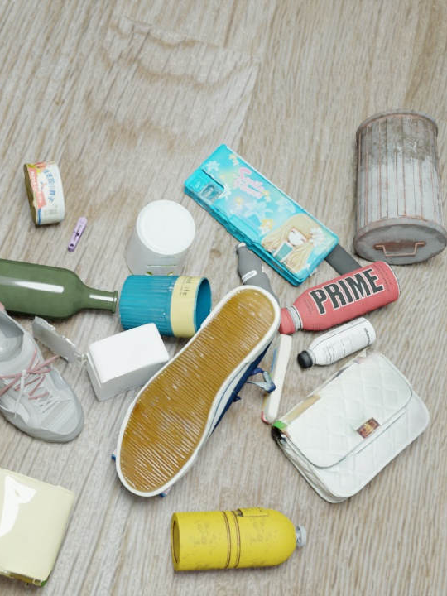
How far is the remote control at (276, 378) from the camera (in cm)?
104.0
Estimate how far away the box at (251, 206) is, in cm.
111.2
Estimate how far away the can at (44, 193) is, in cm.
105.1
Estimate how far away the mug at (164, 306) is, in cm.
102.3
